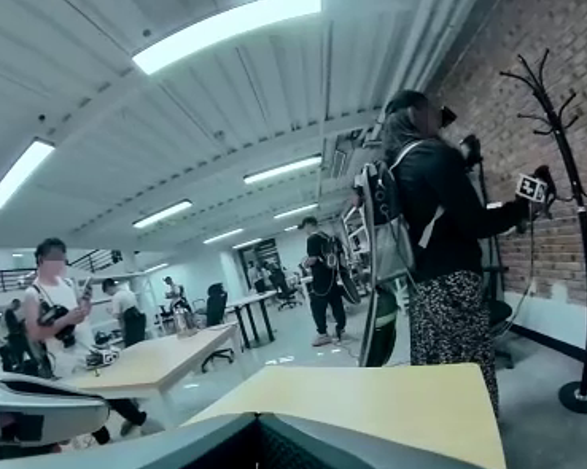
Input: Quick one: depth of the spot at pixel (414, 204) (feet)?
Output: ~2.4 ft
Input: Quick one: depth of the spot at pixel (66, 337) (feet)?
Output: ~3.3 ft
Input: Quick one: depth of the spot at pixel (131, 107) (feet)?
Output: ~6.4 ft
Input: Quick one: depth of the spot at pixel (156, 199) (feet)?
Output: ~11.5 ft
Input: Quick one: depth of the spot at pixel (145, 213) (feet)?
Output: ~12.7 ft
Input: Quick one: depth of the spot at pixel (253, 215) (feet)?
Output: ~16.5 ft
